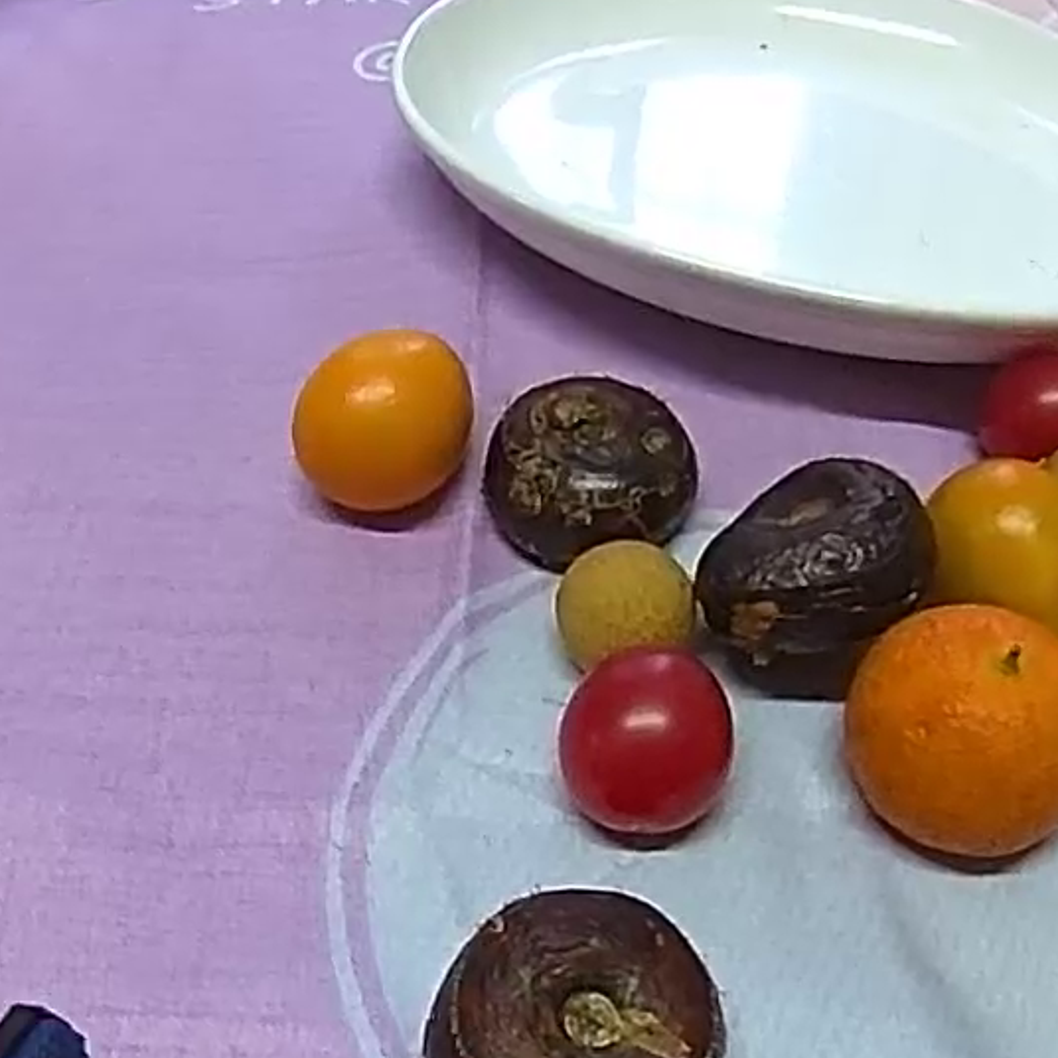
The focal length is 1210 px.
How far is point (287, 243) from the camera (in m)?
0.308
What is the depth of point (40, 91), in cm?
36.9
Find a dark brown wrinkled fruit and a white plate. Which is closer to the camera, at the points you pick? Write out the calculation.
Dark brown wrinkled fruit: at (577, 1025), depth ≈ 16.1 cm
White plate: at (762, 143), depth ≈ 35.0 cm
Depths: 16.1 < 35.0
Closer to the camera: dark brown wrinkled fruit
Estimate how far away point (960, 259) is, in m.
0.313
